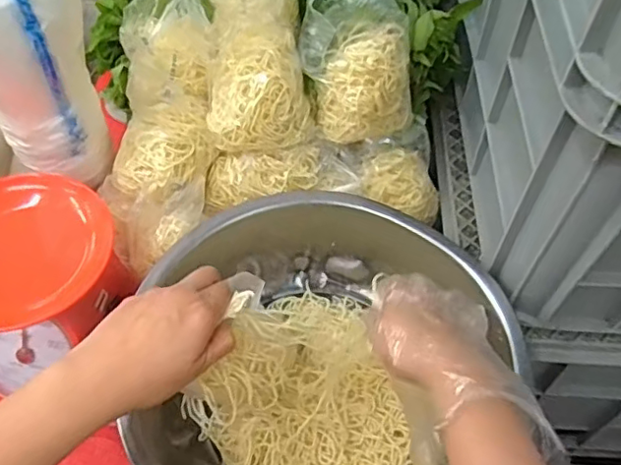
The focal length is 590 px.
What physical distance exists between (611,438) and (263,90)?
2.185 feet

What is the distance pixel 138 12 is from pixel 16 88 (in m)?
0.152

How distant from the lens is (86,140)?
0.616 m

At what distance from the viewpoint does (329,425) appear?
55.5cm

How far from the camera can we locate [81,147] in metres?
0.616

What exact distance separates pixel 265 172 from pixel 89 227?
21.2cm

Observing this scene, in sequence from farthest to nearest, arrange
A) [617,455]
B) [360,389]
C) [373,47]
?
[617,455], [373,47], [360,389]

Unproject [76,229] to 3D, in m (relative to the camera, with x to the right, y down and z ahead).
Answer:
(-0.207, -0.003, 0.516)

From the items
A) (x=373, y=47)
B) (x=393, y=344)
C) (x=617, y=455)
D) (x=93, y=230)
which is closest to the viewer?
(x=393, y=344)

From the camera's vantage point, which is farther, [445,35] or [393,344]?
[445,35]

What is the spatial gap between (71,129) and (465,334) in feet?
1.402

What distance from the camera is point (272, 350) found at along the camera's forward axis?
1.733ft

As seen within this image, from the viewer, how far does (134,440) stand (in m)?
0.479

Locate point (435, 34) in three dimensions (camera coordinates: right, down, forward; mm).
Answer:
(147, -233, 695)

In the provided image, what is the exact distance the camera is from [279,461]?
556 millimetres

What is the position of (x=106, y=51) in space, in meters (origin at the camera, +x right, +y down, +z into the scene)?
(-0.248, -0.220, 0.707)

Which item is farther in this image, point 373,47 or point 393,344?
point 373,47

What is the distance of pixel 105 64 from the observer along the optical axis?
70.5cm

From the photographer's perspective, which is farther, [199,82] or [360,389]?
[199,82]

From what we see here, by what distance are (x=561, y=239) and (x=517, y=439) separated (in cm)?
20.1

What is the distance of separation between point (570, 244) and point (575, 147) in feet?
0.325

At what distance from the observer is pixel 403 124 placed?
0.692m

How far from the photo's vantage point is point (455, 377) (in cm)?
40.3
